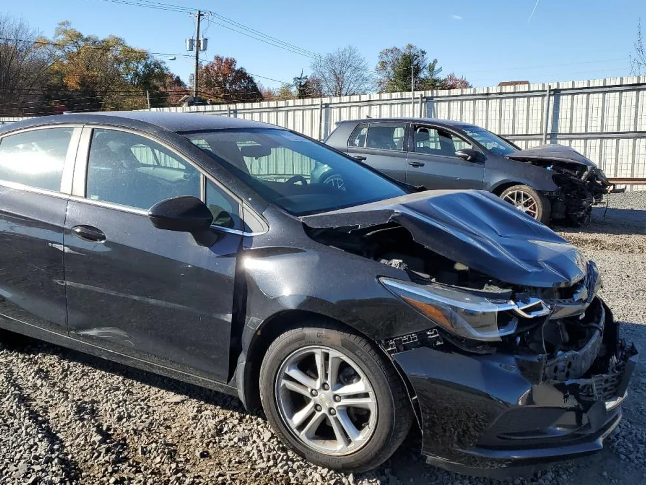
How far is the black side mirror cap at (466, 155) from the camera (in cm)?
885.9
